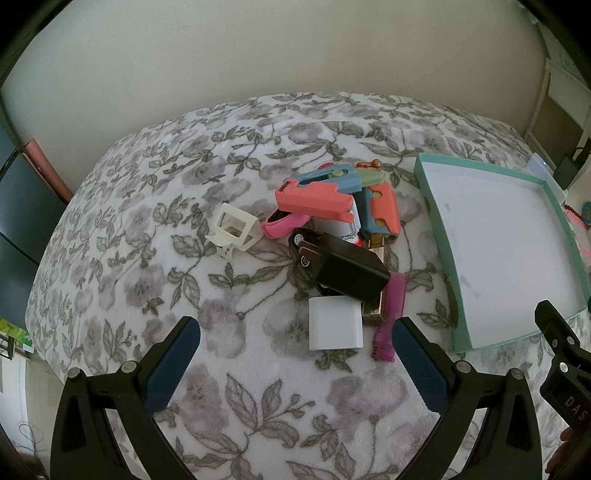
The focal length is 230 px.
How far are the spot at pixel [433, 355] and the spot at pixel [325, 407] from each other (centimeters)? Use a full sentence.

The distance separating the spot at pixel [433, 355] and the spot at pixel [325, 407] is roughly 12.4 cm.

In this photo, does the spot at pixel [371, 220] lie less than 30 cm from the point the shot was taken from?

Yes.

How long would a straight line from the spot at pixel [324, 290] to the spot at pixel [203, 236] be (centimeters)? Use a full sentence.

The straight-line distance between the spot at pixel [324, 290] and the spot at pixel [203, 236] is 16.1 cm.

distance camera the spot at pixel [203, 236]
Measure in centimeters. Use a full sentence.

The depth at the spot at pixel [203, 236] is 25.8 cm.

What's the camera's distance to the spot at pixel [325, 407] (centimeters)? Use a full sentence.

The spot at pixel [325, 407] appears at a camera distance of 15.5 cm.

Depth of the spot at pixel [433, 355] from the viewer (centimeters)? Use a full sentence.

In this image, the depth of the spot at pixel [433, 355] is roughly 7.1 cm.

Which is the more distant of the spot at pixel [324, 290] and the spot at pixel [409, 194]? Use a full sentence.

Looking at the spot at pixel [324, 290] and the spot at pixel [409, 194], the one further back is the spot at pixel [409, 194].

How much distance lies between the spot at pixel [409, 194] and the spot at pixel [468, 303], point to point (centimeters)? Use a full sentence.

In the real scene, the spot at pixel [409, 194] and the spot at pixel [468, 303] are separated by 14.5 cm, point to point.

